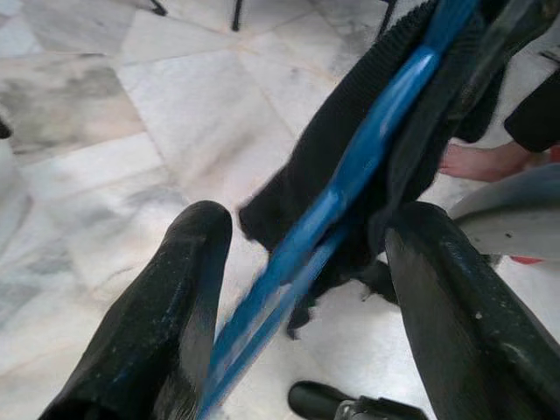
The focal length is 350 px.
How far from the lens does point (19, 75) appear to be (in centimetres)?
92.2

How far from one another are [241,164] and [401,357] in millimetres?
559

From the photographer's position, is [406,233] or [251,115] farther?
[251,115]

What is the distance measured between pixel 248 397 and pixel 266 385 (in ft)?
0.130

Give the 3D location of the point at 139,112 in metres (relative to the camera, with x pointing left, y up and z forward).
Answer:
(0.365, 0.264, 0.899)

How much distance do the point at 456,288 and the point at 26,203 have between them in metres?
0.968

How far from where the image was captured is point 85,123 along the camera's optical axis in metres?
0.883

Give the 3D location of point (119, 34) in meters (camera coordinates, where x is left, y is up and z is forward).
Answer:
(0.458, 0.512, 0.981)

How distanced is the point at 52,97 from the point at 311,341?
892mm

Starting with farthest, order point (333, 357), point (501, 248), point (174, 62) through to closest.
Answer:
point (174, 62) > point (333, 357) > point (501, 248)

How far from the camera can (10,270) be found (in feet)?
2.439

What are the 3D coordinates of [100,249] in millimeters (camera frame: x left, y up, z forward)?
(399, -78, 771)

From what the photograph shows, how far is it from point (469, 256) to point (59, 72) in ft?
3.733

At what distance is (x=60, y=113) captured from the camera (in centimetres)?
89.1

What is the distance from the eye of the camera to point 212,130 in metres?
0.890

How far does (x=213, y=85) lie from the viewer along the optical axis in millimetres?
936

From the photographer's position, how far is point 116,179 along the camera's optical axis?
0.835 metres

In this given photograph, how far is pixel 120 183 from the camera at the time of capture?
831 millimetres

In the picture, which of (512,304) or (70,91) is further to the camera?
(70,91)

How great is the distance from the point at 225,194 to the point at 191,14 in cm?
59.1

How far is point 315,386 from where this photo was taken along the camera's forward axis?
2.230 feet

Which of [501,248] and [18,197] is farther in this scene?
[18,197]

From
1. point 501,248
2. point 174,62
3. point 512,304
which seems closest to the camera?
point 512,304
